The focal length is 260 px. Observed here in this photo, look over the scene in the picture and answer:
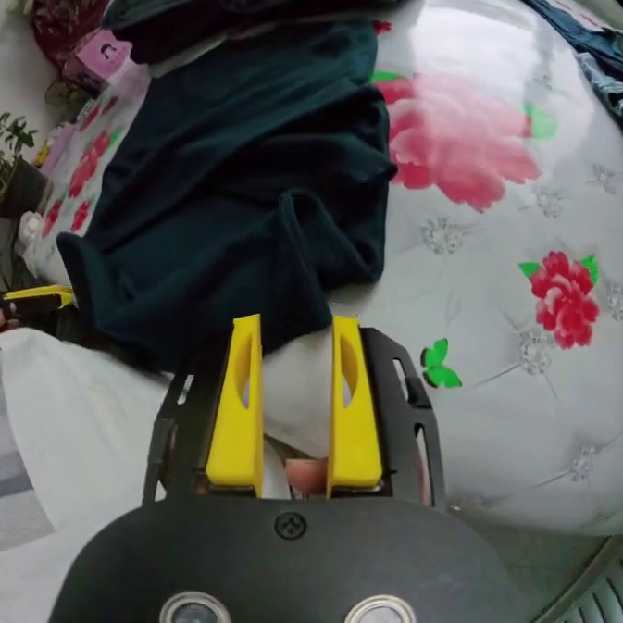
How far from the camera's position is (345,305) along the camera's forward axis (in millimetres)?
264

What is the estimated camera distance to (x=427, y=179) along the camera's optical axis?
0.262m

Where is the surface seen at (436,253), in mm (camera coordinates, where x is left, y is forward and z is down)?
(-128, 248, -59)

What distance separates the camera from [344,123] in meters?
0.282

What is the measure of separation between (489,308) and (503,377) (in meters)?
0.066

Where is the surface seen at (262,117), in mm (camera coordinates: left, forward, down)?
(65, 325, -292)

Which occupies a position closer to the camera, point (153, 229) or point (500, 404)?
point (500, 404)

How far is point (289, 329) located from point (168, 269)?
8.35 inches

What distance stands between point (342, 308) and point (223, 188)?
0.773 feet

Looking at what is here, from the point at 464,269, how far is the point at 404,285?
0.212 ft

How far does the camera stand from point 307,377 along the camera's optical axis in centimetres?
26.1

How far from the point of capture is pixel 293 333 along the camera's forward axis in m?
0.268

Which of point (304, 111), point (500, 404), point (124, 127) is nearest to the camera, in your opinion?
point (500, 404)

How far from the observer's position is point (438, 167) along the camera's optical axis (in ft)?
0.852

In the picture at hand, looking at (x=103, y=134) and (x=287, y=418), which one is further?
(x=103, y=134)

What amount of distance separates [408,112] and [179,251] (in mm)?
374

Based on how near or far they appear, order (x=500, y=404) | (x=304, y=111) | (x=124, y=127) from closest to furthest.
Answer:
(x=500, y=404), (x=304, y=111), (x=124, y=127)

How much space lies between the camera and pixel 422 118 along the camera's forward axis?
27.3 centimetres

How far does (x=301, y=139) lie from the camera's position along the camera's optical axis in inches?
10.70

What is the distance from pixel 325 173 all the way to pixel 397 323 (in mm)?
179

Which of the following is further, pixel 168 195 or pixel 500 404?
pixel 168 195

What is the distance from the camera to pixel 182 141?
1.160ft

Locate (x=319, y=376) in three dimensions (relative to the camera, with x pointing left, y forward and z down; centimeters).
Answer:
(-0.9, 25.7, 6.5)
